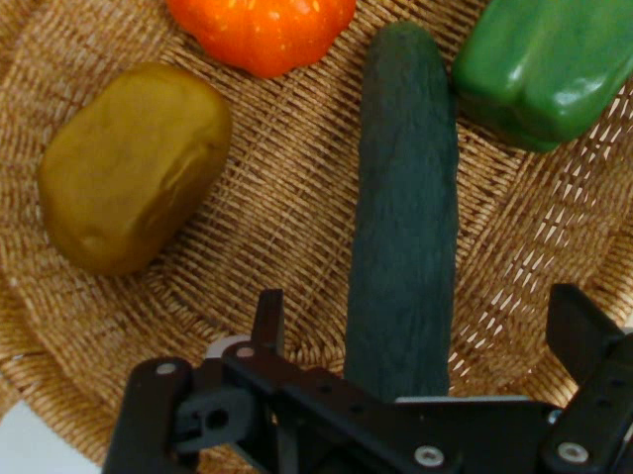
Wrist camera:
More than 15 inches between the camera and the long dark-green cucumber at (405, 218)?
no
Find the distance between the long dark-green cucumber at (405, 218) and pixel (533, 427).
4.4 inches
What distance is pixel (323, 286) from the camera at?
11.0 inches
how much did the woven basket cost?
can't tell from the photo
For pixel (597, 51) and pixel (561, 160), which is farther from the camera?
pixel (561, 160)
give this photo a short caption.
gripper over a basket of vegetables
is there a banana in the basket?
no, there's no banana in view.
